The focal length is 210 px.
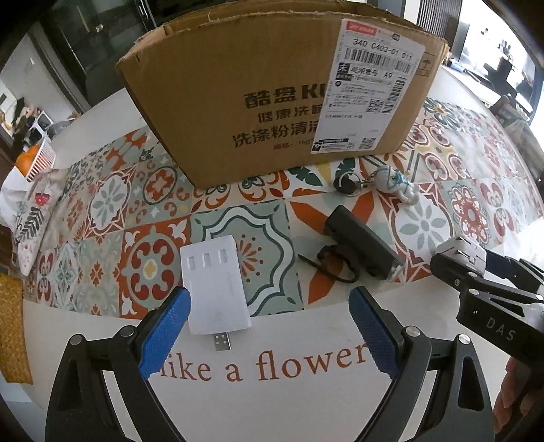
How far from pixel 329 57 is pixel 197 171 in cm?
14.1

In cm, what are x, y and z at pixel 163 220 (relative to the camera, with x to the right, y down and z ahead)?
(-11.2, -1.2, 19.9)

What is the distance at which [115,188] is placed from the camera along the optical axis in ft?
0.750

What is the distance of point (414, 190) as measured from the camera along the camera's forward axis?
0.169 meters

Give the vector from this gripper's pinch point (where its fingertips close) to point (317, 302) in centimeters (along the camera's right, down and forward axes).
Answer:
(3.8, 2.2, 2.7)

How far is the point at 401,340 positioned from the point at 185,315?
0.352 ft

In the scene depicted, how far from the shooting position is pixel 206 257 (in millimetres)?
163

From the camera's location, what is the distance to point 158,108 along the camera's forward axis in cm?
10.3

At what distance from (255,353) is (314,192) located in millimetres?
152

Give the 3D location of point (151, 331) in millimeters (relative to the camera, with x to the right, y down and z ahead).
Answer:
(-49, 42, 70)

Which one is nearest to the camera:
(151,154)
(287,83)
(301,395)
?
(287,83)

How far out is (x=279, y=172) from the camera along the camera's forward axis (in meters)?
0.205

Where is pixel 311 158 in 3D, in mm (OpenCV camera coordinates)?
(40, -70, 190)

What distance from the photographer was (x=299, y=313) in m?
0.156

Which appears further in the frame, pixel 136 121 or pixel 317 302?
pixel 136 121

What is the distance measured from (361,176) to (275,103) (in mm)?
120

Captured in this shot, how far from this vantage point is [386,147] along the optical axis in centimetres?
18.8

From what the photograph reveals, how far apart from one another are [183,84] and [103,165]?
11.11 inches

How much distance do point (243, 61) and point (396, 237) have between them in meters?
0.186

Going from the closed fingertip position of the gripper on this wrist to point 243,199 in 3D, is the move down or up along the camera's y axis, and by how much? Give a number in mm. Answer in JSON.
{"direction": "up", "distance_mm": 65}

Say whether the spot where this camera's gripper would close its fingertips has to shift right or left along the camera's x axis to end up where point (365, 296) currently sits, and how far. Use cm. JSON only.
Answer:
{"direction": "right", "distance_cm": 5.0}

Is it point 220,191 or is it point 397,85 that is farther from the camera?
point 220,191

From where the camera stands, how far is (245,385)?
0.448 feet

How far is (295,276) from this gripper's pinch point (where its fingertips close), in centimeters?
4.2

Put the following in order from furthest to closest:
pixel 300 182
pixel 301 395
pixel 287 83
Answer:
pixel 300 182 > pixel 301 395 > pixel 287 83

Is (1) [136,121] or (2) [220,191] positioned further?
(1) [136,121]

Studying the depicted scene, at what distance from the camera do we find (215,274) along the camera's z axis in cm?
15.7
